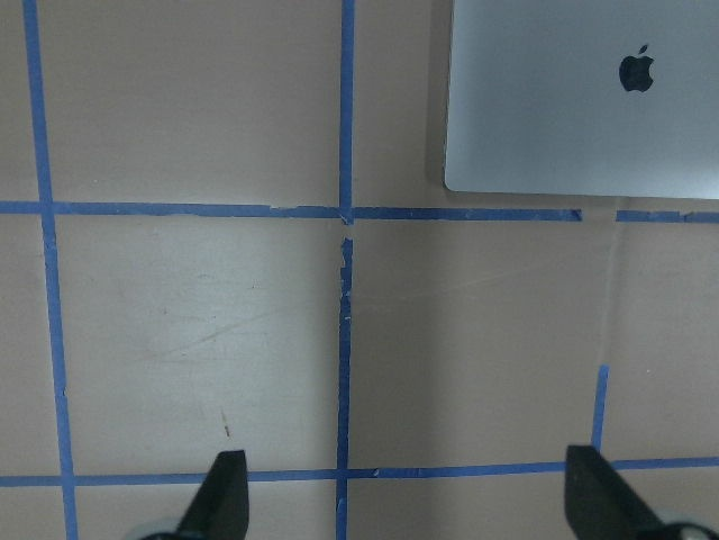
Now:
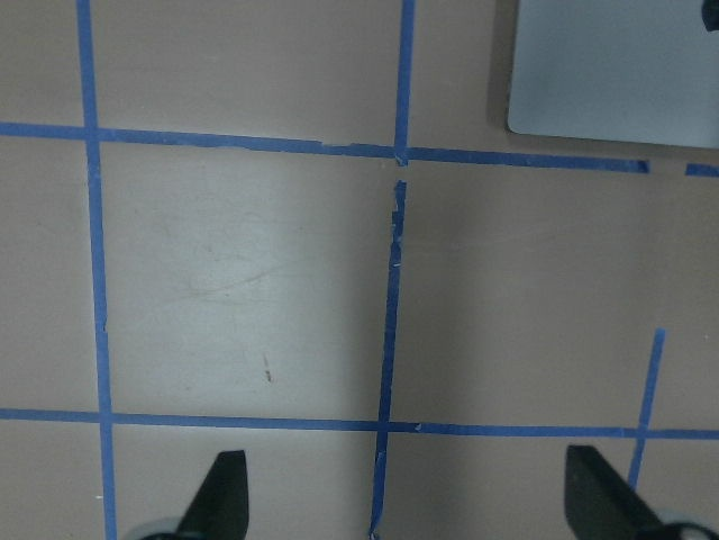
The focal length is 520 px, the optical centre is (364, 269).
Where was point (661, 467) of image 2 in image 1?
hidden
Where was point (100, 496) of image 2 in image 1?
out of view
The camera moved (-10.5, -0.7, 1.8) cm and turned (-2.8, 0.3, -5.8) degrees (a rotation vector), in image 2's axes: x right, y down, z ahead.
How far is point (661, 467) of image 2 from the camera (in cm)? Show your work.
Match in image 1: hidden, so can't triangulate
Depth by eye: about 48.8 cm
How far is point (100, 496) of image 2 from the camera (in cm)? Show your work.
Match in image 1: out of view, so can't triangulate
Depth by eye: about 45.1 cm
